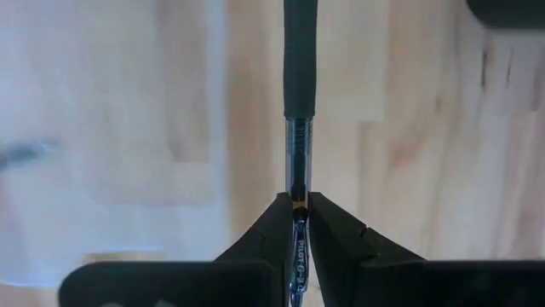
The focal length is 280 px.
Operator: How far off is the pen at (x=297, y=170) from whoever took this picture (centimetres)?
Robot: Roughly 10.1cm.
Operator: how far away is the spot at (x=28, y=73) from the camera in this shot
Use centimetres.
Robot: Roughly 21.4cm.
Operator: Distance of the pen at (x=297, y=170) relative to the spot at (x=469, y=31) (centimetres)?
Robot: Roughly 21.9cm.
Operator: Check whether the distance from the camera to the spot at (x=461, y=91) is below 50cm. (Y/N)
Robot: Y.
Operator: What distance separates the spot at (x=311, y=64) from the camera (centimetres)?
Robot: Roughly 9.6cm.
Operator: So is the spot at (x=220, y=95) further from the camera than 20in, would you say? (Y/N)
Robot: N.
